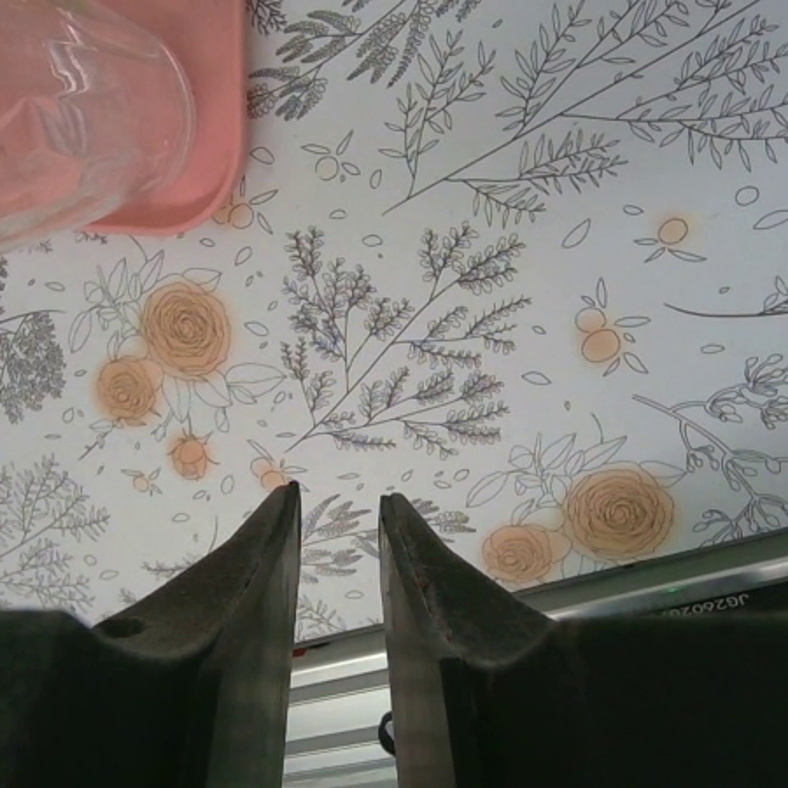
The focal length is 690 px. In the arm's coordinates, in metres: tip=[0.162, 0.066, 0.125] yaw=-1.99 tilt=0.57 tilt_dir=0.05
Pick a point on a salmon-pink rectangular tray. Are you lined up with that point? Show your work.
Salmon-pink rectangular tray: at (200, 30)
Going straight down, the gripper lands at: (430, 361)
Error right in the image ≈ -0.082 m
Error up in the image ≈ 0.110 m
Image right, in the arm's axes = (cos(yaw), sin(yaw)) = (cos(-1.99), sin(-1.99)) = (-0.407, -0.913)
Image up, in the arm's axes = (-sin(yaw), cos(yaw)) = (0.913, -0.407)
Move = error right × image right + error up × image up = -0.082 × (-0.407, -0.913) + 0.110 × (0.913, -0.407) = (0.134, 0.030) m
Target = tip + move = (0.162, 0.066) + (0.134, 0.030) = (0.296, 0.096) m
Length of the move = √(0.134² + 0.030²) = 0.137 m
Lined up (within 0.02 m)? 0.137 ≥ 0.02, so no
